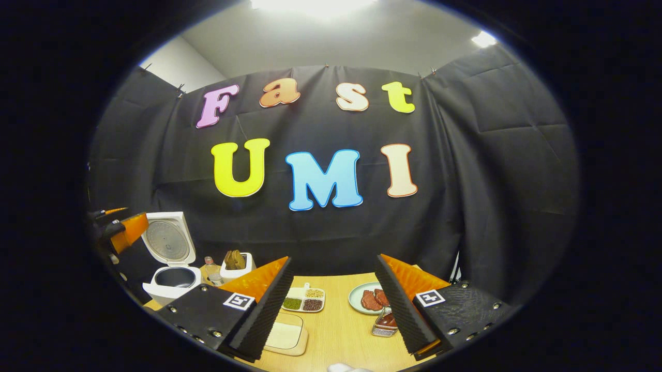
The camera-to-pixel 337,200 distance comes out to 771 mm.
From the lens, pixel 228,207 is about 726 mm away.
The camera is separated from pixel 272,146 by 753 mm.
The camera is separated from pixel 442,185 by 820 mm.
